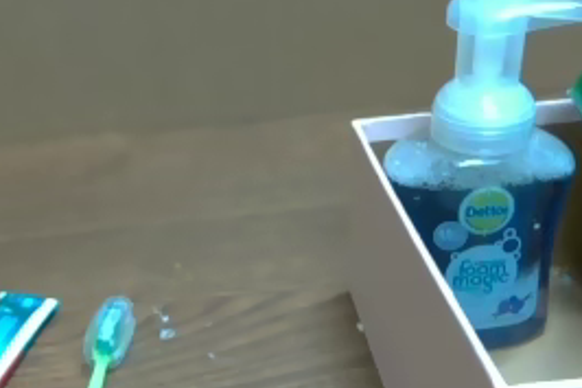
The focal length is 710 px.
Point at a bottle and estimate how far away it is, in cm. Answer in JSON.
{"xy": [484, 174], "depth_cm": 30.1}
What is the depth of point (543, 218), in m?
0.315
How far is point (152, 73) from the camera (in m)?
0.594
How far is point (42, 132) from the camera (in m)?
0.614
